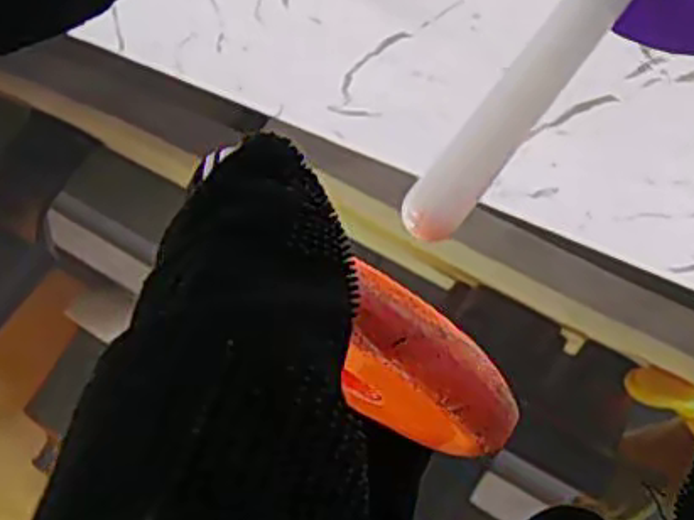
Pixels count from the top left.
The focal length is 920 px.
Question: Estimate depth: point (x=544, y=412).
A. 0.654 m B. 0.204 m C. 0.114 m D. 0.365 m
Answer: A.

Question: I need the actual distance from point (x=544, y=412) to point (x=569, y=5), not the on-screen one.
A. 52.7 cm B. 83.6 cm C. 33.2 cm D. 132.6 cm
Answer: A.

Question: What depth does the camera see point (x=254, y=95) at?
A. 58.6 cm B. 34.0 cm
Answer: A.

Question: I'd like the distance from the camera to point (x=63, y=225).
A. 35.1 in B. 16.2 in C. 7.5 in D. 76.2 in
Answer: A.

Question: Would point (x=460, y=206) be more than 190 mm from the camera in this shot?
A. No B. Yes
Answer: A.

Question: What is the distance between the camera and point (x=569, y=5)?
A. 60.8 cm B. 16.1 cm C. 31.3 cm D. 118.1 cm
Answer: B.

